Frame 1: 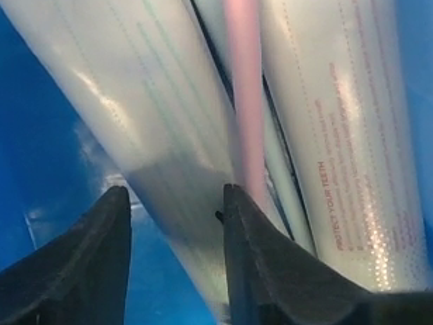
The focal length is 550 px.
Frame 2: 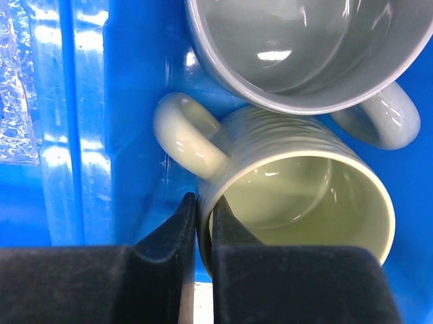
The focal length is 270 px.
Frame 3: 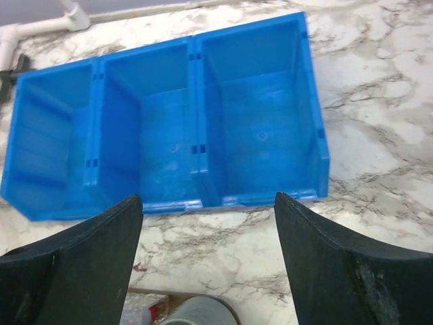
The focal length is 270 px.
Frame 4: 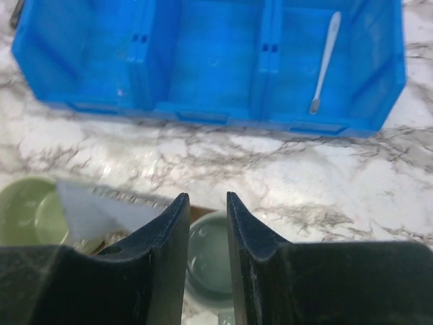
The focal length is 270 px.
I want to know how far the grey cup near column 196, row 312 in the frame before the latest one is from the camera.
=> ~302 mm
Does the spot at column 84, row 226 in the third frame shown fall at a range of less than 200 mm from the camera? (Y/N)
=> Y
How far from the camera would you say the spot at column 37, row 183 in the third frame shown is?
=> ~432 mm
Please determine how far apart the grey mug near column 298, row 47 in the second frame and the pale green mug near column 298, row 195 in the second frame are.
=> ~99 mm
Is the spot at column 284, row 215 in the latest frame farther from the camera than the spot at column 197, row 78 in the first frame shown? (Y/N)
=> Y
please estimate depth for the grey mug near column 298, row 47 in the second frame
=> ~168 mm
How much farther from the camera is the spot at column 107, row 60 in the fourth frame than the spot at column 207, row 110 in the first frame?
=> 285 mm
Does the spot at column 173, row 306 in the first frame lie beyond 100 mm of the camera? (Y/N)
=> Y
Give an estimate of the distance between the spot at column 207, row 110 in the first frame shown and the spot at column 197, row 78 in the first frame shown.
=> ~9 mm
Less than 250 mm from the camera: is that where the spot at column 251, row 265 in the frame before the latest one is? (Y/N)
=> N
